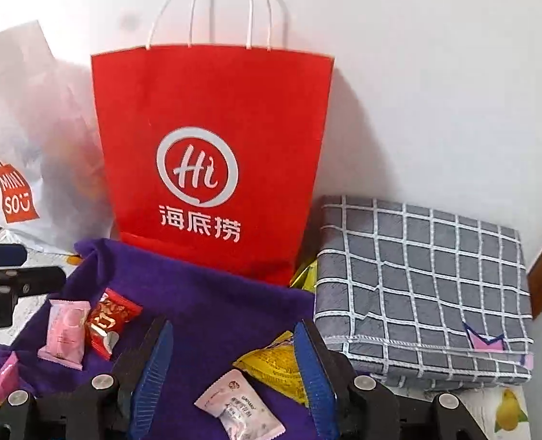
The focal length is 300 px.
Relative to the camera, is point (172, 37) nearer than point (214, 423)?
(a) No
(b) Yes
(a) No

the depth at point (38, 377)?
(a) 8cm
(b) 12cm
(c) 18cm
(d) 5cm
(c) 18cm

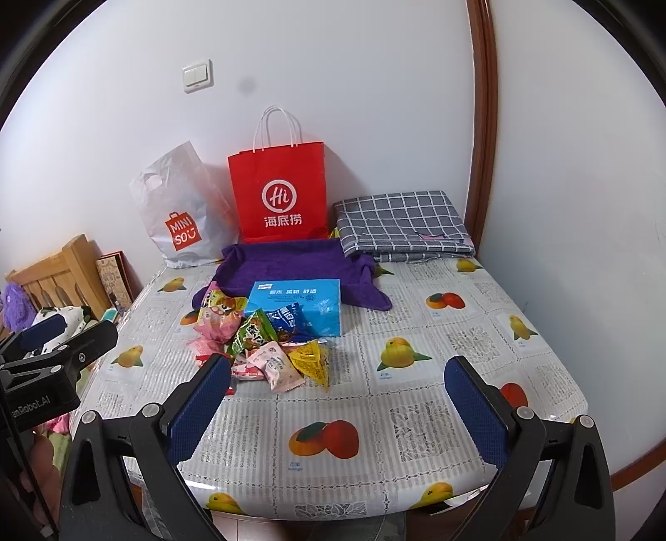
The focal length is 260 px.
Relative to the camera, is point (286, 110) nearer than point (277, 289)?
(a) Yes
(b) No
(b) No

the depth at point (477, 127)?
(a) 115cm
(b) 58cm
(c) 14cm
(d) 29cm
(b) 58cm

